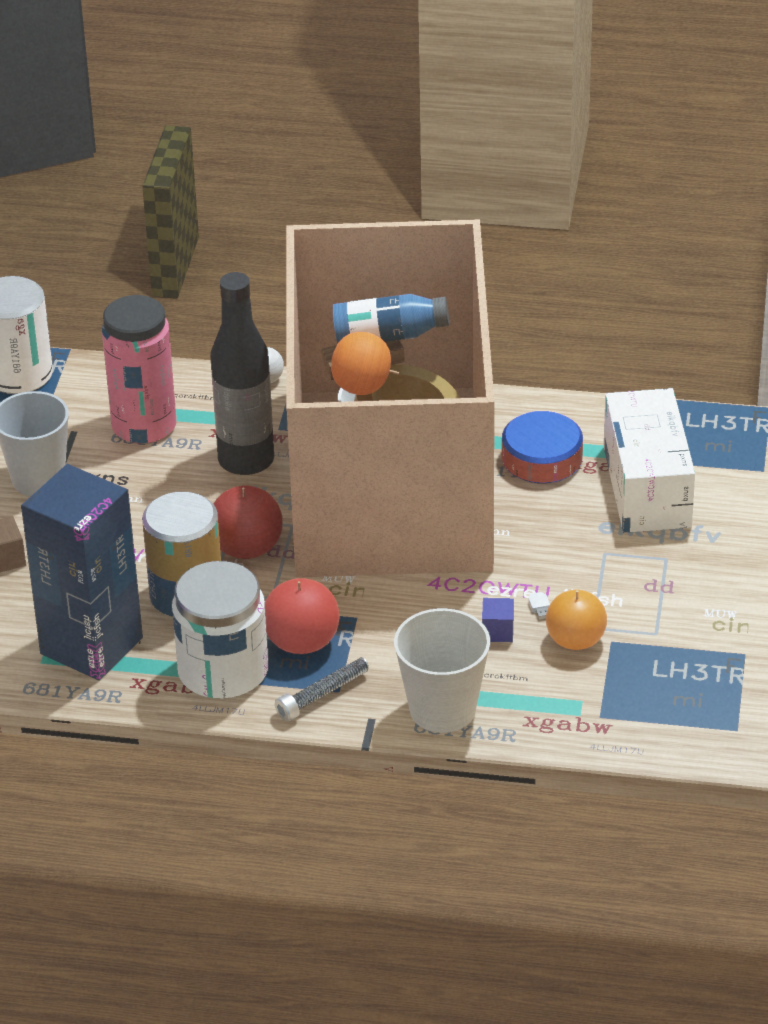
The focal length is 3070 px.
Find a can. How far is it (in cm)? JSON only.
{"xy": [542, 447], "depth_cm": 318.5}
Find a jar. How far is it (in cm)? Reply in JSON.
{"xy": [220, 630], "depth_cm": 290.2}
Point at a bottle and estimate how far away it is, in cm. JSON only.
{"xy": [241, 384], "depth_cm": 313.6}
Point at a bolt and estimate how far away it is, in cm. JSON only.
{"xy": [318, 689], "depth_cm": 294.7}
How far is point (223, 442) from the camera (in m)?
3.20
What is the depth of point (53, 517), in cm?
287.4
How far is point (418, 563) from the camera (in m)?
3.08
